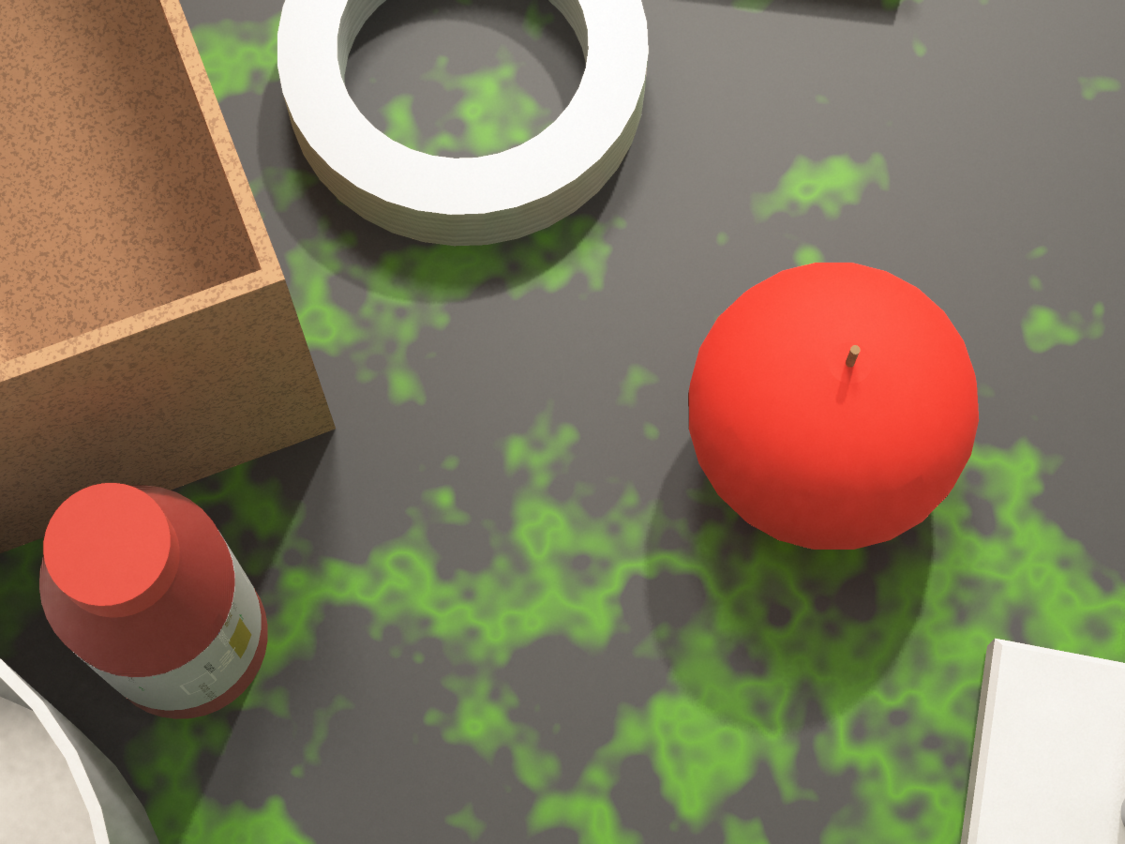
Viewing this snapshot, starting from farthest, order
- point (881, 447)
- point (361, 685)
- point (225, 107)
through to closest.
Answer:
1. point (225, 107)
2. point (361, 685)
3. point (881, 447)

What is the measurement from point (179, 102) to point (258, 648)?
177 millimetres

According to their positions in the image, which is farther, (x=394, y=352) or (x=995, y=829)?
(x=394, y=352)

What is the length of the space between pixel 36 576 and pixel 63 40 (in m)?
0.17

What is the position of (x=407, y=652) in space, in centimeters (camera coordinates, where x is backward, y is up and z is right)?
(-59.0, -6.6, -4.4)

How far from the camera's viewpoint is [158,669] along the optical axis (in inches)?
20.37

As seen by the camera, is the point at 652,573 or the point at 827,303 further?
the point at 652,573

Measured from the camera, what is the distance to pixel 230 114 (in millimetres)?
641

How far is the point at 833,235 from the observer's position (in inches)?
24.76

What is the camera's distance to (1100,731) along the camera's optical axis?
56.8 cm

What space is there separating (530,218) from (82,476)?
0.501ft

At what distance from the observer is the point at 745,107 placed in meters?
0.64

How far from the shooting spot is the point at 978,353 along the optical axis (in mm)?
618

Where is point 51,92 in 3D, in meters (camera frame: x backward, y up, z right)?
(-0.640, 0.102, -0.159)

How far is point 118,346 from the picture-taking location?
495mm

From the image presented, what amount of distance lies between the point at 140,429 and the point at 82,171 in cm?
11.8

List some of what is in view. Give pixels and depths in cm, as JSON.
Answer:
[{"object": "bottle", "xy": [152, 598], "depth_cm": 49.4}]

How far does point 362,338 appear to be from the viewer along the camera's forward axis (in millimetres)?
619
